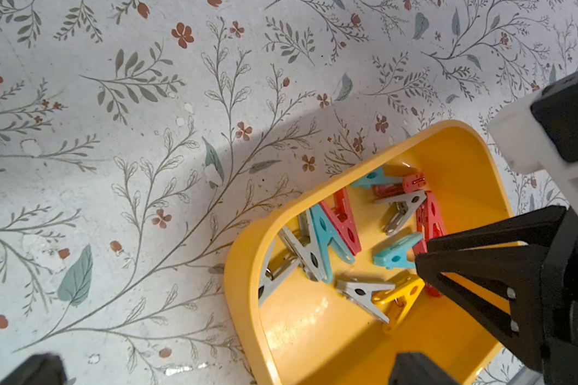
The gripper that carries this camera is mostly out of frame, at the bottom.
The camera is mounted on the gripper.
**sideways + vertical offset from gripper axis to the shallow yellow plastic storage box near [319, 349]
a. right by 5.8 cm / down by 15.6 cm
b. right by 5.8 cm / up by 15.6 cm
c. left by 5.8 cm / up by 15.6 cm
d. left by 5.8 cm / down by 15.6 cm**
a.

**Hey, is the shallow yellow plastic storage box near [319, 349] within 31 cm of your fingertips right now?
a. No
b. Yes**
b.

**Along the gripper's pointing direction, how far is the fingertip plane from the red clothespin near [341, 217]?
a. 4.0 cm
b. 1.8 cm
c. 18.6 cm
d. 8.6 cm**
c.

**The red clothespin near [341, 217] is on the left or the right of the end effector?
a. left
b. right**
b.

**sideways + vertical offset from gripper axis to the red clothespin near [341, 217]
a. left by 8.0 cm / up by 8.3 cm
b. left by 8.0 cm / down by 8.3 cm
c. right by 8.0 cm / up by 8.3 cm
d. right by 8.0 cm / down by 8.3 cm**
d.

